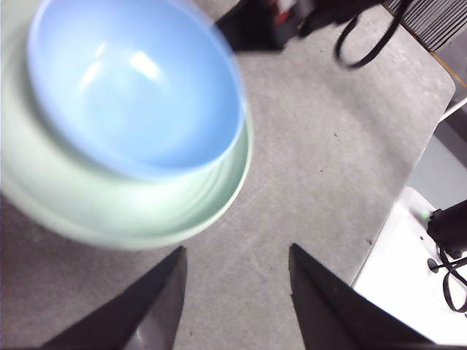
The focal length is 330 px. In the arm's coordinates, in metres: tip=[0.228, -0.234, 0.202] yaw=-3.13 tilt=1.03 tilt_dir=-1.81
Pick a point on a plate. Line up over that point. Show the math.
Plate: pixel (146, 218)
Where the gripper would land: (152, 338)
Offset right in the image ~ -0.027 m
Offset up in the image ~ 0.062 m
Image right, in the arm's axes = (cos(yaw), sin(yaw)) = (cos(-3.13), sin(-3.13)) = (-1.000, -0.012)
Image up, in the arm's axes = (-sin(yaw), cos(yaw)) = (0.012, -1.000)
Move = offset right * image right + offset up * image up = -0.027 * (-1.000, -0.012) + 0.062 * (0.012, -1.000) = (0.028, -0.062) m
Goal = tip + move = (0.228, -0.234) + (0.028, -0.062) = (0.256, -0.296) m
Length of the move = sqrt(0.028**2 + (-0.062)**2) = 0.068 m
Lined up before moving (within 0.02 m)? 0.068 >= 0.02, so no
